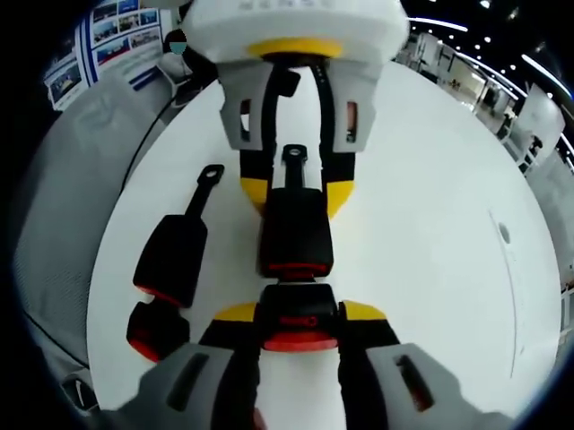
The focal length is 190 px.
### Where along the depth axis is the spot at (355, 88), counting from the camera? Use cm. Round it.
8cm.

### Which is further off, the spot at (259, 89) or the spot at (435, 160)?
The spot at (435, 160).

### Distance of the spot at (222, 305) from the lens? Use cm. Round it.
13cm.

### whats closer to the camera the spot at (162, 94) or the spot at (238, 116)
The spot at (238, 116).

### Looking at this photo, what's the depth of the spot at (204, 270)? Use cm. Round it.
15cm.

